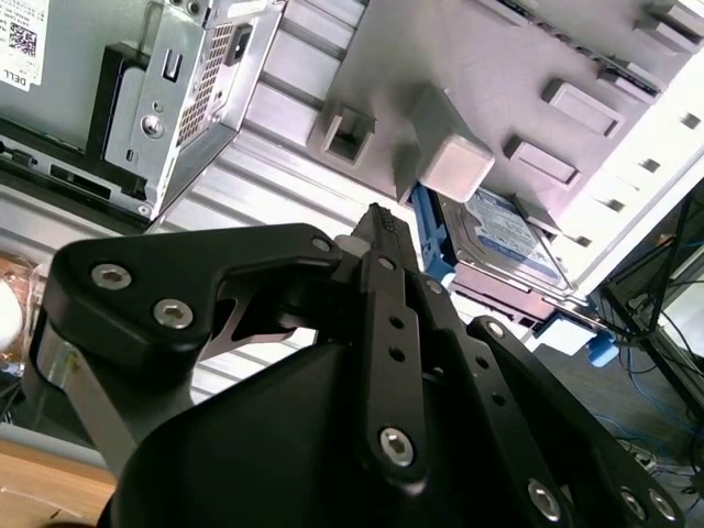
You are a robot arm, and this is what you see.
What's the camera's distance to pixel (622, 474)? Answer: I'd estimate 8.1 cm.
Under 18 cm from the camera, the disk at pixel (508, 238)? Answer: nope
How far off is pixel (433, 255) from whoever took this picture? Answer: That's 23.1 cm.
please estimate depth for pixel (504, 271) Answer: Roughly 23.4 cm from the viewpoint.
